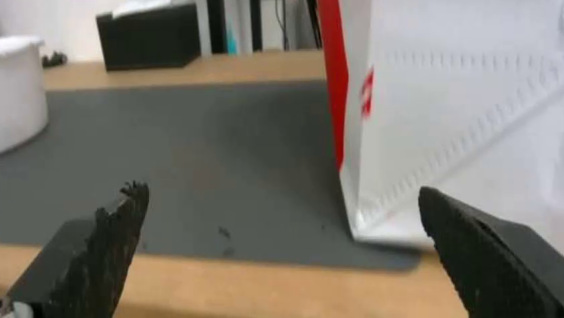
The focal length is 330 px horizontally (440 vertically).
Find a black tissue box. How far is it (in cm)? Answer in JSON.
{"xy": [158, 38], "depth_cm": 72.2}
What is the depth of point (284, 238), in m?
0.267
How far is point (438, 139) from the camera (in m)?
0.207
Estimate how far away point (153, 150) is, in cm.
41.0
